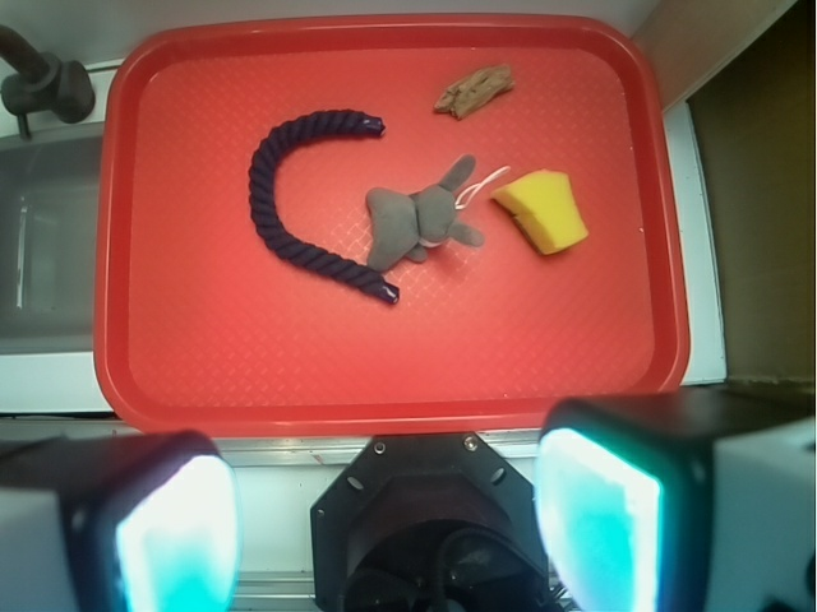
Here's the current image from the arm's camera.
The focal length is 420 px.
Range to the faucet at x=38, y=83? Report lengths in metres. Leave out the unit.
0.281
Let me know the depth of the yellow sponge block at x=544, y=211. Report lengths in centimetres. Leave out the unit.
27.6
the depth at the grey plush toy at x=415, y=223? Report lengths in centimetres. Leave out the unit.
27.2
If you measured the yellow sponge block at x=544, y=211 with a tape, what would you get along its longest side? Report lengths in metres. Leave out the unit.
0.055
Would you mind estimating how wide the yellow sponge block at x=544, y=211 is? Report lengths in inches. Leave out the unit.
1.5
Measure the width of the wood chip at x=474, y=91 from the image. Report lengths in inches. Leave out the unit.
1.0
